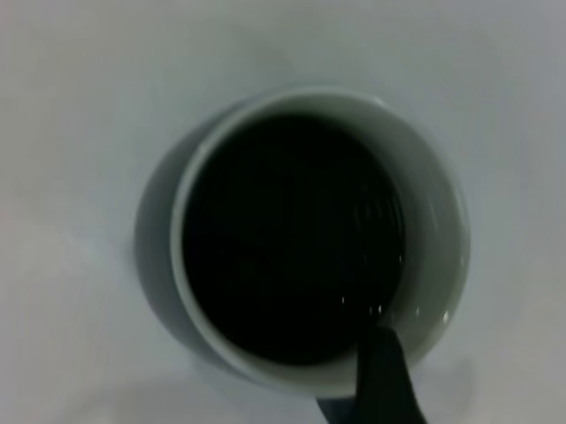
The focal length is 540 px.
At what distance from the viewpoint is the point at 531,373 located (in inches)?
10.94

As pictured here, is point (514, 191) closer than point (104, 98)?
No

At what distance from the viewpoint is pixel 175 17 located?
0.230 m

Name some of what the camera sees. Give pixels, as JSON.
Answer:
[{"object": "coffee", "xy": [292, 239]}]

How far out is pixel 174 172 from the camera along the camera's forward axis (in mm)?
223

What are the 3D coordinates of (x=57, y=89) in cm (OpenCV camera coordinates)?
(-8.8, -5.1, 21.6)

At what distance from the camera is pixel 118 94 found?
222 mm

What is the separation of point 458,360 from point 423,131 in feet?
0.373

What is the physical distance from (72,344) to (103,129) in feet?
0.285

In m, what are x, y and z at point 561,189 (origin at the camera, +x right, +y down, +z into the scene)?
(0.149, -0.014, 0.287)

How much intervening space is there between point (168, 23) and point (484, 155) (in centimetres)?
16.5

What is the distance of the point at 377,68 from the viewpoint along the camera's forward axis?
257mm

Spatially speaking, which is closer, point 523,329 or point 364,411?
point 364,411

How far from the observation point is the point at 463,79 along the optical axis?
27.1cm

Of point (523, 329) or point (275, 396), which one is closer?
point (275, 396)

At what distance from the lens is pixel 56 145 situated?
0.705ft

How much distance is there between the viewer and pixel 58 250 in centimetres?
21.4

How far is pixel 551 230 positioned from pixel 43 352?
0.819ft
